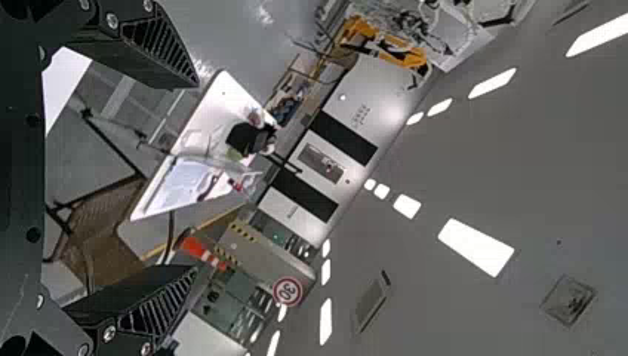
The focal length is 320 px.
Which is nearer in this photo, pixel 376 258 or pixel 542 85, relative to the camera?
pixel 542 85

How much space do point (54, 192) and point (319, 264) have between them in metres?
7.290

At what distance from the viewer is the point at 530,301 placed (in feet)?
6.600

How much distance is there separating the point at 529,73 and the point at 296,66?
305.8 cm

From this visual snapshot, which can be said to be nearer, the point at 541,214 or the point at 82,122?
the point at 82,122

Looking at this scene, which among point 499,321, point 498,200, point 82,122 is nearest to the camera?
point 82,122

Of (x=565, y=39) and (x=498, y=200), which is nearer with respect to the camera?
(x=498, y=200)

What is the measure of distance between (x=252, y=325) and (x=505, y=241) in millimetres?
8987

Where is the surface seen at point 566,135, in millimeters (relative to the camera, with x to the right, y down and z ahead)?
(2112, -342, 2665)

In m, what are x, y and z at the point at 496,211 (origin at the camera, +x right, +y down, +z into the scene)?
(1.661, 0.318, 2.908)

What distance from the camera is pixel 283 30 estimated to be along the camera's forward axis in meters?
3.487

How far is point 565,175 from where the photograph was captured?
2410 millimetres

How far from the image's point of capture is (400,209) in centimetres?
535.1

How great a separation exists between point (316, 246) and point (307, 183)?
192.5 cm

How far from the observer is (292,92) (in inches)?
200.00

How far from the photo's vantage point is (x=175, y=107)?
7.505 feet

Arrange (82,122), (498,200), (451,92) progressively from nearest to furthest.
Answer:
(82,122), (498,200), (451,92)

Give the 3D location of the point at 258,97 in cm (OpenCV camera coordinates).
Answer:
(-69.1, -97.4, 393.5)

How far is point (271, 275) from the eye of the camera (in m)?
7.516

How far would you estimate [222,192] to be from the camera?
1.983m

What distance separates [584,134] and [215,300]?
9832mm

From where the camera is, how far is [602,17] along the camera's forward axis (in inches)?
130.84

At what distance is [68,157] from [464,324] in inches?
112.15
